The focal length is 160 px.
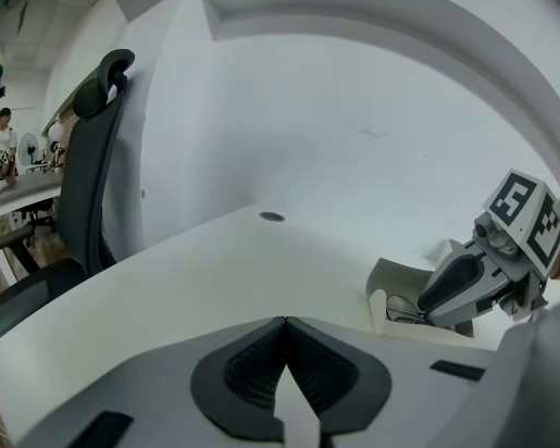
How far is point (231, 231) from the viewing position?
11.82 inches

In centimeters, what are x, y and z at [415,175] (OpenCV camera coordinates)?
(35.8, -13.6, 35.3)

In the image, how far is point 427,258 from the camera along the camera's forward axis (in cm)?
39.4

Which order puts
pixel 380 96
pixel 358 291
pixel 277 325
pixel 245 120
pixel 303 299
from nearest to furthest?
pixel 277 325 < pixel 303 299 < pixel 358 291 < pixel 380 96 < pixel 245 120

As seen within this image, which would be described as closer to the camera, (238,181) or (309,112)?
(309,112)

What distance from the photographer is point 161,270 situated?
6.67 inches

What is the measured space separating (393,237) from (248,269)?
427mm

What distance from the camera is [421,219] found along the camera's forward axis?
1.237 ft

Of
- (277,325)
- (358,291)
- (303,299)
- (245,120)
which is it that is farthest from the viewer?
(245,120)

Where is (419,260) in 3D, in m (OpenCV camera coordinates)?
(0.405, 0.100, 0.380)

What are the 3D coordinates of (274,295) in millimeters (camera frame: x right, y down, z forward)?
(-7, 82, 178)

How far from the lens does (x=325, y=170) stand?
0.427m

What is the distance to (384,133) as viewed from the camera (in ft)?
1.147

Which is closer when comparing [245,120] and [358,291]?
[358,291]

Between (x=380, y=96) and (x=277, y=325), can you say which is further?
(x=380, y=96)

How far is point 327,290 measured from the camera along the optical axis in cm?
20.1

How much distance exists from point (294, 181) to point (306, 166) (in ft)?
0.171

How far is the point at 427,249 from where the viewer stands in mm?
390

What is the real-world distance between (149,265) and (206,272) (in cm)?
7.3

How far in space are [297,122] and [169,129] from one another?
14.44 inches

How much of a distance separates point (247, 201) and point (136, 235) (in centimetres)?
38.3

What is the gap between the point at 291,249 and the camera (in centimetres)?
28.2

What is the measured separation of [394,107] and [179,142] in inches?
24.20
